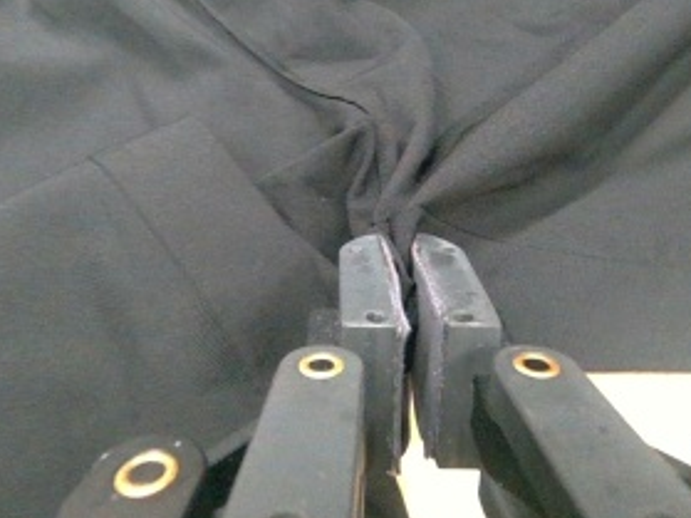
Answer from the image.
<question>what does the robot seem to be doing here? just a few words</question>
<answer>gripping a dark garment or cloth</answer>
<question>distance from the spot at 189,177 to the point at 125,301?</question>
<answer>37 mm</answer>
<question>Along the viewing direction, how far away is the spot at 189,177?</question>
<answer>129 mm</answer>
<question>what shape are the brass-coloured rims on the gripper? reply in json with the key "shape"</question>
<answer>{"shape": "ring"}</answer>
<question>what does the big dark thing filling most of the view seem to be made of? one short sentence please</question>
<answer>it seems to be made of woven fabric.</answer>
